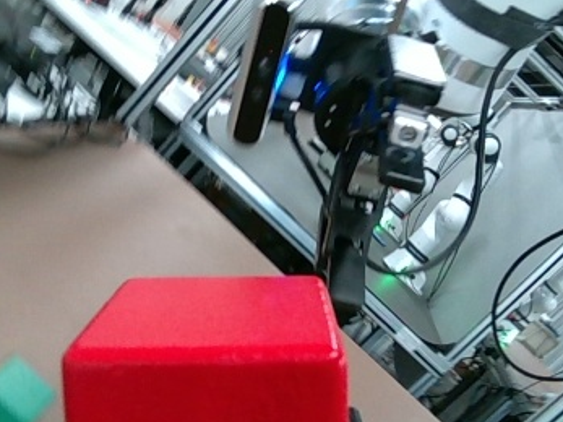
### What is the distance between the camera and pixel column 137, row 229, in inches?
about 42.0 inches

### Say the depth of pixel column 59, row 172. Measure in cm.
about 101.1 centimeters

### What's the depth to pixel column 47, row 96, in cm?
about 120.2 centimeters

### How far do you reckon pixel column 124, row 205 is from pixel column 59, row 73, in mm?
about 378 millimeters

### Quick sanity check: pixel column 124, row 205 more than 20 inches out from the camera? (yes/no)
yes

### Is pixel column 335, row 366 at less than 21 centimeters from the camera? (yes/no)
yes

